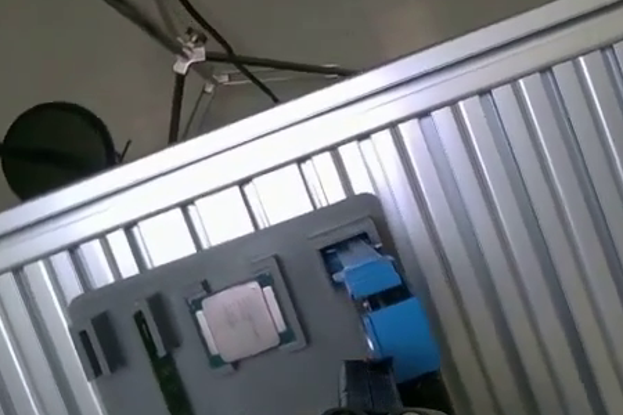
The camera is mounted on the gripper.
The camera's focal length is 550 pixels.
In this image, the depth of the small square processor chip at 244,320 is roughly 32.6 cm.
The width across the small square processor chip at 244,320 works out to 5.0 cm.
